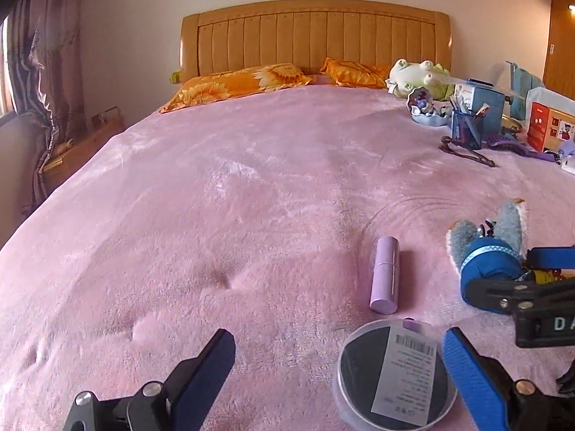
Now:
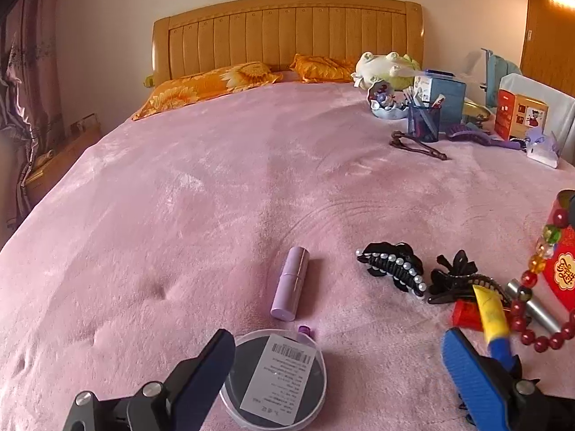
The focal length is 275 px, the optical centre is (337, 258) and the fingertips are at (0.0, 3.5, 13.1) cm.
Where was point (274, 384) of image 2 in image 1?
[404, 380]
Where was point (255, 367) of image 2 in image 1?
[381, 362]
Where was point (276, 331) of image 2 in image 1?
[393, 321]
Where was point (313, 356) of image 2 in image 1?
[435, 348]
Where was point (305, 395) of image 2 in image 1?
[434, 390]
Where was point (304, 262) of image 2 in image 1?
[397, 252]
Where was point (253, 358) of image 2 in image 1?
[375, 352]
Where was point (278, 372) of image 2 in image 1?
[406, 366]
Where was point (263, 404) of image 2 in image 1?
[396, 404]
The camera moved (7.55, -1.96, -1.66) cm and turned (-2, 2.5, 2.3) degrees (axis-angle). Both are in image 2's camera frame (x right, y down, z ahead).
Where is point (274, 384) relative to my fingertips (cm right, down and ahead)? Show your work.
Same point in image 1: (404, 380)
Lens distortion: too large to triangulate
Estimated depth: about 16.3 cm
Right of the camera: about -4.1 cm
Down from the camera: about 8.3 cm
From the fingertips = (right, down, depth) - fingertips = (-4.1, 8.3, 16.3) - (0.0, 3.5, 13.1) = (-4.1, 4.8, 3.2) cm
Between the fingers? no
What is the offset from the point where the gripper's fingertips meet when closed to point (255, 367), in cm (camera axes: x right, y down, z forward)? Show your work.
Same point in image 1: (381, 362)
Lens distortion: too large to triangulate
Estimated depth: about 16.7 cm
Right of the camera: about -5.5 cm
Down from the camera: about 7.3 cm
From the fingertips = (right, down, depth) - fingertips = (-5.5, 7.3, 16.7) - (0.0, 3.5, 13.1) = (-5.5, 3.8, 3.6) cm
Between the fingers? no
